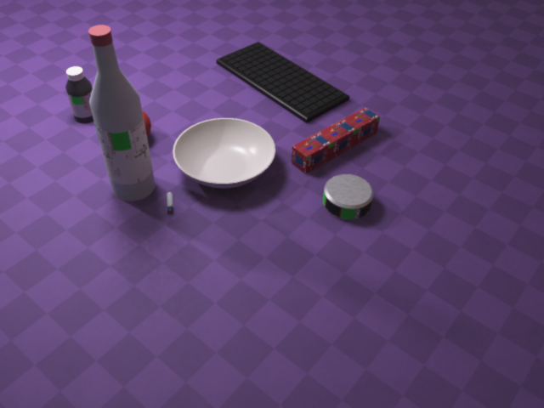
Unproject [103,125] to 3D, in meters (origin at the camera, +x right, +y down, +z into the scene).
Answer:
(-0.259, -0.121, 0.824)

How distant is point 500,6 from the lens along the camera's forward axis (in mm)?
1509

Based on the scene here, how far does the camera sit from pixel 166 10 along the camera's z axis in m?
1.440

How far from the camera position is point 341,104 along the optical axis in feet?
3.786

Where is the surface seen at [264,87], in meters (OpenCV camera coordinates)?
(-0.016, -0.255, 1.172)

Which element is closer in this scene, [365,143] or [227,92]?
[365,143]

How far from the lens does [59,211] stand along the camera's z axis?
0.917 m

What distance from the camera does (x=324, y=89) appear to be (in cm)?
116.6

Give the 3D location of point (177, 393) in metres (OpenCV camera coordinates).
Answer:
(-0.123, 0.246, 0.697)

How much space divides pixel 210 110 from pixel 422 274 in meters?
0.558

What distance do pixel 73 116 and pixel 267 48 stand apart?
0.478 m

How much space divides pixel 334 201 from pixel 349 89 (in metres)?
0.394

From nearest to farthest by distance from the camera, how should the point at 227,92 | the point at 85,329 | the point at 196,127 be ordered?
the point at 85,329 → the point at 196,127 → the point at 227,92

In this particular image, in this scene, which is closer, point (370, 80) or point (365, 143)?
point (365, 143)

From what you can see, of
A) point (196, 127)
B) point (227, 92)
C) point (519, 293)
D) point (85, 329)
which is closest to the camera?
point (85, 329)

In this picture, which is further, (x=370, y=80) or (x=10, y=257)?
(x=370, y=80)

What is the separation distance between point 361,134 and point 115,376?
0.629 m

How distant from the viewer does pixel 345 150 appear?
41.17 inches

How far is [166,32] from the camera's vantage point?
1356mm

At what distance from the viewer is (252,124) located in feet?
3.360

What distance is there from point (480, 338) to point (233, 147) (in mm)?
550

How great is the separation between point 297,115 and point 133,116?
15.48 inches

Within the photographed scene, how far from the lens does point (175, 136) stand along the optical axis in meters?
1.067
